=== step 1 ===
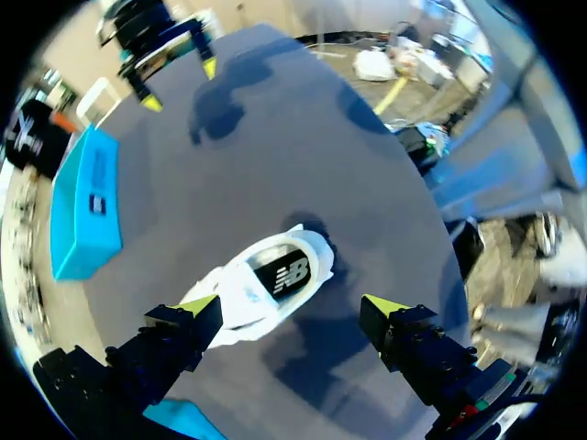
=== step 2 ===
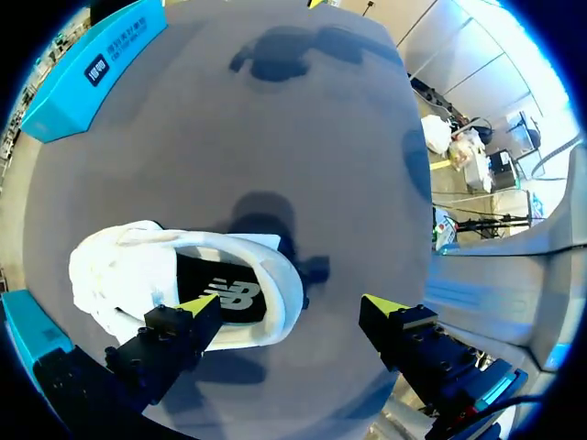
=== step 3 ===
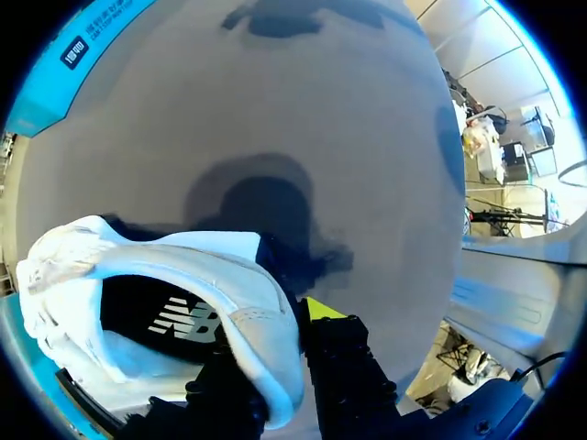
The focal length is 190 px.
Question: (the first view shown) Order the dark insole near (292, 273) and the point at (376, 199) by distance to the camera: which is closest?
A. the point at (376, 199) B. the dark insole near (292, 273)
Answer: B. the dark insole near (292, 273)

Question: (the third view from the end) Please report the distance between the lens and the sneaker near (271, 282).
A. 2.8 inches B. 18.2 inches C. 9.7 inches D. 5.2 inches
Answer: C. 9.7 inches

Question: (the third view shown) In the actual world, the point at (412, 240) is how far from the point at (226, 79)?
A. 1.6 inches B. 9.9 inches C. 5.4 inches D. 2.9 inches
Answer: B. 9.9 inches

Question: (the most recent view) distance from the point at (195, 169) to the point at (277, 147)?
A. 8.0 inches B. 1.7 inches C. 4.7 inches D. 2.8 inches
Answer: D. 2.8 inches

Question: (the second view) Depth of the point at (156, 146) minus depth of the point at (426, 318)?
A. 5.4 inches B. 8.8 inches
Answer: A. 5.4 inches

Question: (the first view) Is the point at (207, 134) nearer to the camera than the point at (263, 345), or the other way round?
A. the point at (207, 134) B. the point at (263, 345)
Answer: B. the point at (263, 345)

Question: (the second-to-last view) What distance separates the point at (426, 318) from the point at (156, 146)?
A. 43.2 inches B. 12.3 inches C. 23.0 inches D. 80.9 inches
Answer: B. 12.3 inches

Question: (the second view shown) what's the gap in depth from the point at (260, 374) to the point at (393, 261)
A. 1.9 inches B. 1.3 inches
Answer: A. 1.9 inches

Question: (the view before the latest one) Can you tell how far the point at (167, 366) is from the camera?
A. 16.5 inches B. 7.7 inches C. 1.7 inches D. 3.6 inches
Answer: C. 1.7 inches

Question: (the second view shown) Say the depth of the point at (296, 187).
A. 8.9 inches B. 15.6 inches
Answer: A. 8.9 inches

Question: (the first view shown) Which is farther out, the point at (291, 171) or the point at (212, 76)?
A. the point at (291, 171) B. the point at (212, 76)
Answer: A. the point at (291, 171)

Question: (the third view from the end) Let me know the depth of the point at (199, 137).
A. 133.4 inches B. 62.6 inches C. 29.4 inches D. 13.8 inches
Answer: D. 13.8 inches

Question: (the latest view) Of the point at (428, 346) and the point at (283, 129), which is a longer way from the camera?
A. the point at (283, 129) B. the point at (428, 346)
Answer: B. the point at (428, 346)

